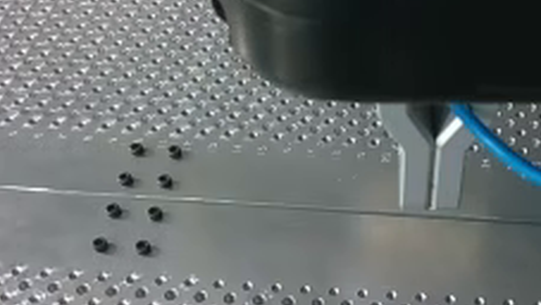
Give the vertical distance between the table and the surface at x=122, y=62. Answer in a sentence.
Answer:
Its height is 0 mm.
